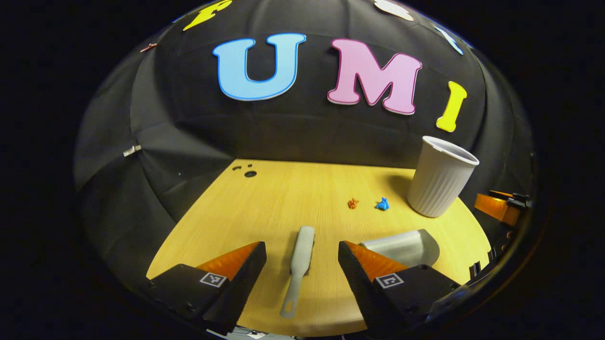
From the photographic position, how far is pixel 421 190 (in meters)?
0.401

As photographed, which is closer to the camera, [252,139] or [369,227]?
[369,227]

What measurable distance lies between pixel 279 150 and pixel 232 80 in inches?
15.43

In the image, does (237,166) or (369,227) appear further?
(237,166)

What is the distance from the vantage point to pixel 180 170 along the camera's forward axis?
1.827 ft

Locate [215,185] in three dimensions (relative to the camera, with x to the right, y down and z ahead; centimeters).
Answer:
(-34.0, 6.5, 53.2)

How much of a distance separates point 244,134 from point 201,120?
0.224m

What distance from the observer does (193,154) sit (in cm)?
59.5

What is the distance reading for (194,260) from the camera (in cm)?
24.3

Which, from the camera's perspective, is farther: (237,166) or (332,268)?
(237,166)

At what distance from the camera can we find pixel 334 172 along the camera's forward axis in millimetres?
635

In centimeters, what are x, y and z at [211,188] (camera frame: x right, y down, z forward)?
(-34.6, 7.7, 51.5)

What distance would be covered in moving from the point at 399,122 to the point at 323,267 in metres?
0.638

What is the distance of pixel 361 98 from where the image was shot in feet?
1.601

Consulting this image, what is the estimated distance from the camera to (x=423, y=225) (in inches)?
14.77

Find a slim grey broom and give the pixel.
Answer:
(299, 260)

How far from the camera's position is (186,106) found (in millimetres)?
488

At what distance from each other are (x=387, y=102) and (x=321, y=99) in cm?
26.2
